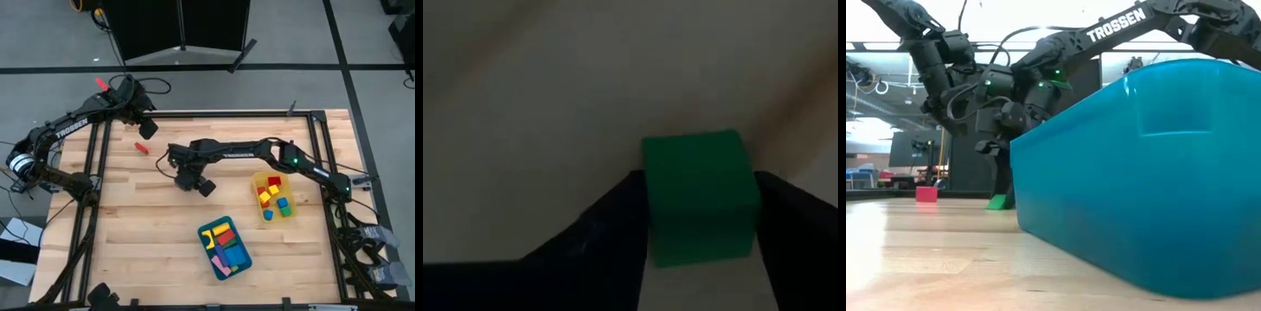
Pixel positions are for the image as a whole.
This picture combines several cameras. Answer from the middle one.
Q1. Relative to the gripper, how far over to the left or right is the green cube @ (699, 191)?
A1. 0.2 centimeters left

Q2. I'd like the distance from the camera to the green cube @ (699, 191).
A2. About 9.5 centimeters

